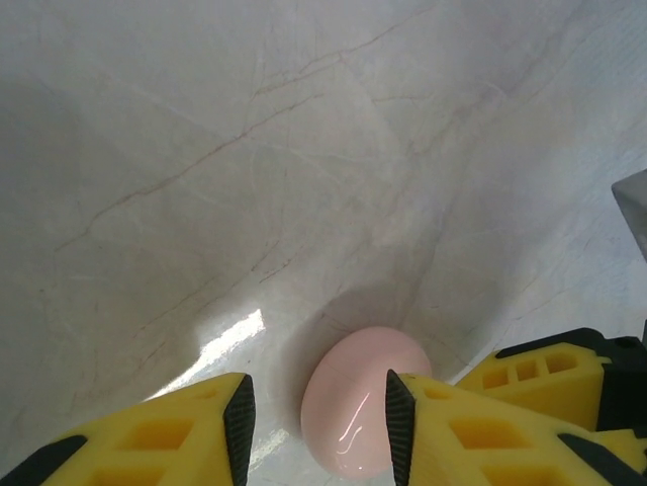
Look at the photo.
Query: Need to know the nearer one: the surface at (369, 85) or the surface at (130, 394).
Result: the surface at (130, 394)
Query: Give me the direct distance from the surface at (527, 200) to the surface at (293, 45). [cm]
Result: about 14.8 centimeters
Query: how far apart the pink charging case @ (359, 421) and the surface at (414, 267)
[cm]
Result: about 5.9 centimeters
Query: Give the 3D distance separating the surface at (433, 67) and the surface at (369, 85). [cm]
Result: about 3.1 centimeters
Query: please estimate depth for the pink charging case @ (359, 421)
[cm]
Result: about 11.7 centimeters
Query: Quick one: the surface at (187, 143) or the surface at (414, 267), which is farther out from the camera?
Result: the surface at (414, 267)
Query: what is distance between the surface at (187, 143) and the surface at (130, 394)
[cm]
Result: about 6.0 centimeters
Query: Give me the range from the camera to the surface at (293, 45). [cm]
Result: about 10.0 centimeters
